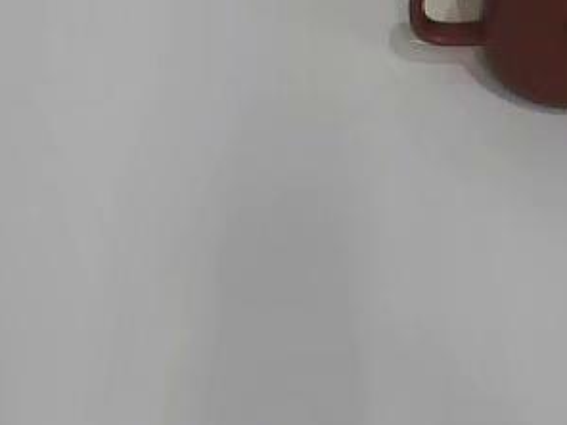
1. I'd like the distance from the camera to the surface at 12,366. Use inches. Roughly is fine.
14
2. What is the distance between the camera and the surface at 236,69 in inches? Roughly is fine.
19
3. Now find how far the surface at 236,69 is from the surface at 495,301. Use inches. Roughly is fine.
7
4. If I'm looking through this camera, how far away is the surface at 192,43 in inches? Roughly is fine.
19
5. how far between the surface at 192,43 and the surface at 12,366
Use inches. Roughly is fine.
8
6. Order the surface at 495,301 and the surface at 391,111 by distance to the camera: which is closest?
surface at 495,301
